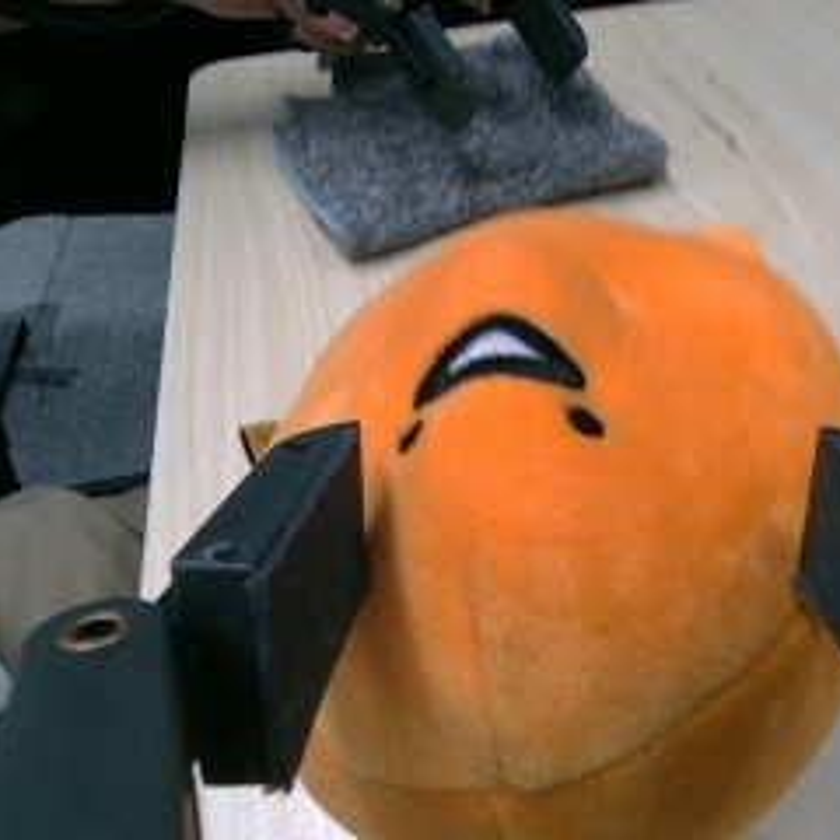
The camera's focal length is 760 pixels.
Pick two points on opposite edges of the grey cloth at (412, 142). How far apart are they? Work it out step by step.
Actual size ≈ 15.3 cm
Edge pixels: (288, 176), (602, 92)
Size in the image = sqrt((602 - 288)^2 + (176 - 92)^2) = 325 px
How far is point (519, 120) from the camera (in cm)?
34.1
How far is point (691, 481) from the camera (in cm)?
9.8
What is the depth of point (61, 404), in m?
1.21
